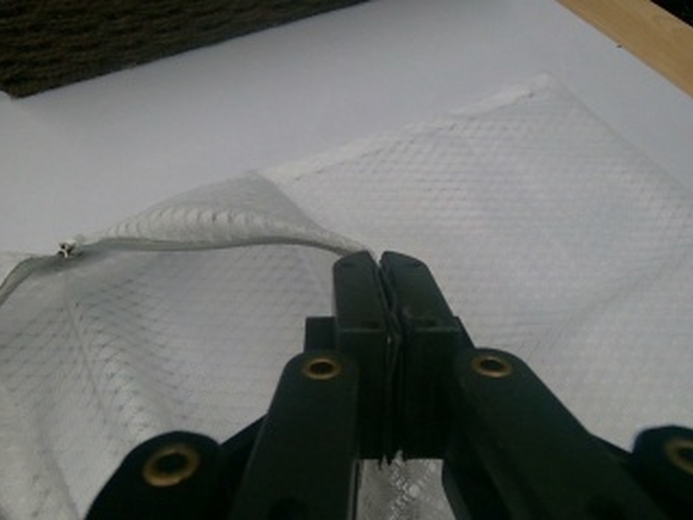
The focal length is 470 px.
What's the extra depth of the point at x=598, y=239 beyond the point at x=510, y=395, in centimetres? Round it. Use a full sentence.
Taking the point at x=510, y=395 as the reference, the point at x=598, y=239 is farther away by 17cm.
What's the camera's distance to the point at x=486, y=252, in centimetres? Round it. Use a full sentence.
The point at x=486, y=252 has a depth from the camera of 23cm.
Is the separation between the point at x=382, y=37 and the camera under 10cm?
no
Between the point at x=208, y=388 and the point at x=566, y=176, what's closest to the camera? Use a full sentence.
In this photo, of the point at x=208, y=388 and the point at x=566, y=176, the one closer to the camera is the point at x=208, y=388.
